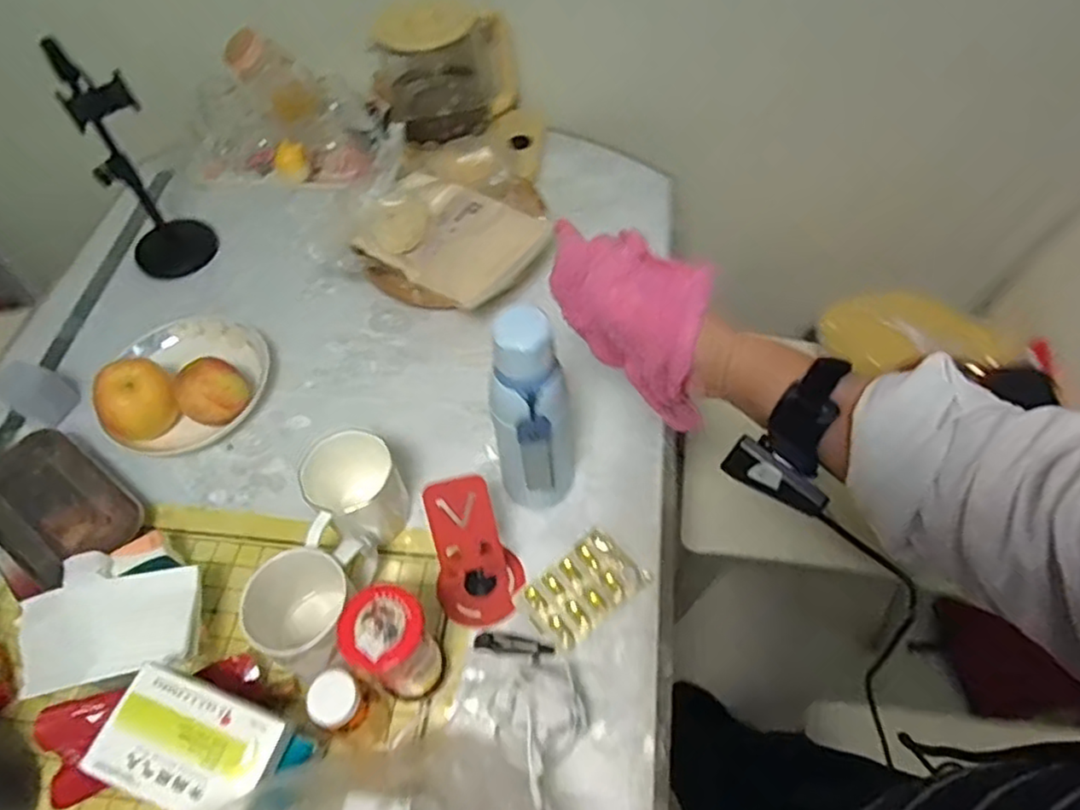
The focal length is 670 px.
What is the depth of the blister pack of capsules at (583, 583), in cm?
66.2
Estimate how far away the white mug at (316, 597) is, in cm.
62.8
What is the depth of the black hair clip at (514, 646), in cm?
63.1
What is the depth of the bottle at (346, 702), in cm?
56.7
